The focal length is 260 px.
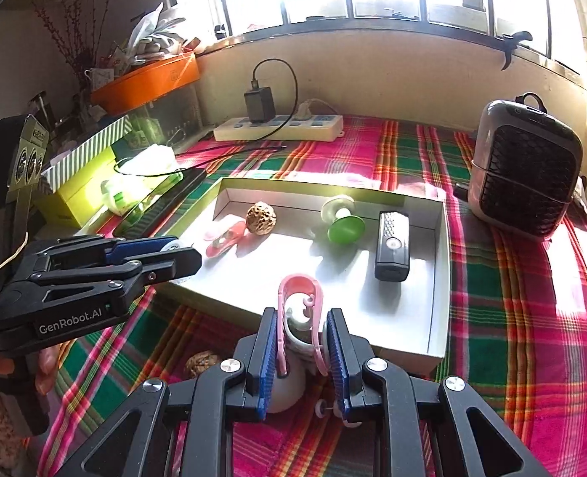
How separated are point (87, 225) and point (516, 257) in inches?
24.72

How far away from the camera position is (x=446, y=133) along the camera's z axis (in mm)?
405

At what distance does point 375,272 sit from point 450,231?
107mm

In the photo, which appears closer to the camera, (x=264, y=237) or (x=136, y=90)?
(x=264, y=237)

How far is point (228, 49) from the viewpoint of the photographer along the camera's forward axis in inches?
18.52

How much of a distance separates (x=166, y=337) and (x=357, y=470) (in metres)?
0.18

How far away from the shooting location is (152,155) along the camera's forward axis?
373 millimetres

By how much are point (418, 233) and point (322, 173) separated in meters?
0.15

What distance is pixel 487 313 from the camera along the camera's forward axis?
156 millimetres

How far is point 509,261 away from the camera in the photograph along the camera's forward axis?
184 millimetres

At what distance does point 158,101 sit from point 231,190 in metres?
0.36

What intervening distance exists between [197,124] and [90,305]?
0.61 m

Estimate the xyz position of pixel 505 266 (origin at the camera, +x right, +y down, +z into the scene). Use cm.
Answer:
(19.9, 2.4, 18.3)

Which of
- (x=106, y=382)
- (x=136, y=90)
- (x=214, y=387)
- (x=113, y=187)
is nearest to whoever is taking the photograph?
(x=214, y=387)

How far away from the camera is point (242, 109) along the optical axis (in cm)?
57.0

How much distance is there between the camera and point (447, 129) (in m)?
0.42

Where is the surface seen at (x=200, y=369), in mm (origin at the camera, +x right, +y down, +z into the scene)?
(-61, 84, 144)

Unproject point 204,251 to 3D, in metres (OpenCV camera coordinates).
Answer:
(-0.091, 0.012, 0.254)

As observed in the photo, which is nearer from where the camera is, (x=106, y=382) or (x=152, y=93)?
(x=106, y=382)

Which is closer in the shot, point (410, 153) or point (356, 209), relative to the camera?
point (356, 209)

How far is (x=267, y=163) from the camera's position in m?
0.38

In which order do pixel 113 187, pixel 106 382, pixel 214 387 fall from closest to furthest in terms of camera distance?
pixel 214 387
pixel 106 382
pixel 113 187

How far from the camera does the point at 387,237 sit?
0.658 ft
